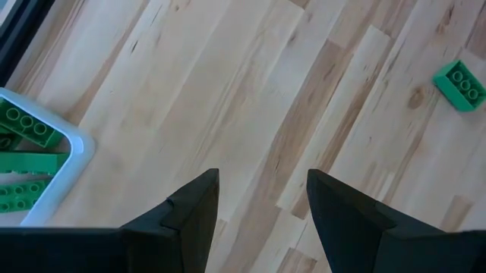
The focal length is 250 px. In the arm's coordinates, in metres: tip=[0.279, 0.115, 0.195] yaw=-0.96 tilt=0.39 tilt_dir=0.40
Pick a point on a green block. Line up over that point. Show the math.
Green block: at (456, 82)
Spot straight below the gripper: (239, 158)
Gap right in the picture ≈ 0.294 m
Gap up in the picture ≈ 0.102 m
Picture right, in the arm's axes = (cos(yaw), sin(yaw)) = (cos(-0.96), sin(-0.96)) = (0.574, -0.819)
Picture up, in the arm's axes = (-sin(yaw), cos(yaw)) = (0.819, 0.574)
Move = gap right * picture right + gap up * picture up = 0.294 * (0.574, -0.819) + 0.102 * (0.819, 0.574) = (0.252, -0.182) m
Target = tip + move = (0.279, 0.115) + (0.252, -0.182) = (0.531, -0.067) m
Length of the move = sqrt(0.252^2 + (-0.182)^2) = 0.311 m
Lined up before moving (within 0.02 m)? 0.311 >= 0.02, so no
